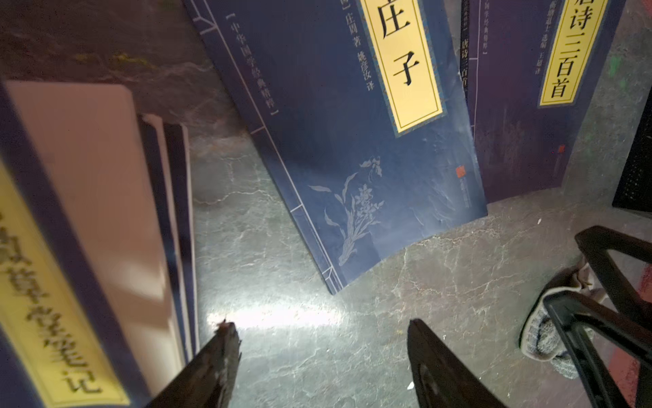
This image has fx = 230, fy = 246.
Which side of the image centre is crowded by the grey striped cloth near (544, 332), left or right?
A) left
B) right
B
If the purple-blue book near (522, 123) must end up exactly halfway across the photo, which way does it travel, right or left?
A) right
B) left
B
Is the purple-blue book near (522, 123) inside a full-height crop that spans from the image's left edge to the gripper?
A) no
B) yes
A
